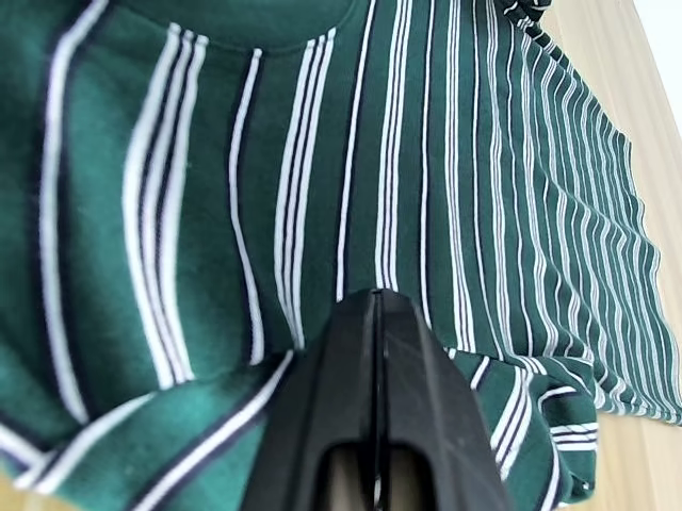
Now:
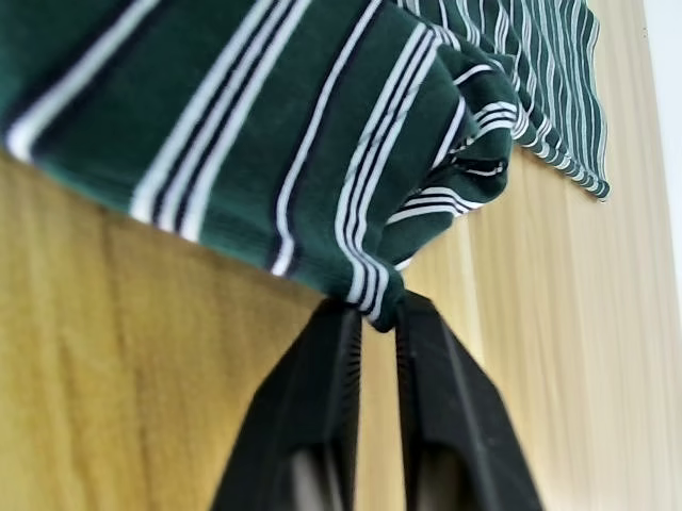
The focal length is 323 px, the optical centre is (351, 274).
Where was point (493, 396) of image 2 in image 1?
on the gripper
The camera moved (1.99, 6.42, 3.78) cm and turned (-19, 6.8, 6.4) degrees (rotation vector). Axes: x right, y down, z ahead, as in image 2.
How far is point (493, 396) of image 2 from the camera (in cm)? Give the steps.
Match in image 1: it moves with the camera, so can't triangulate
Depth ≈ 6.3 cm
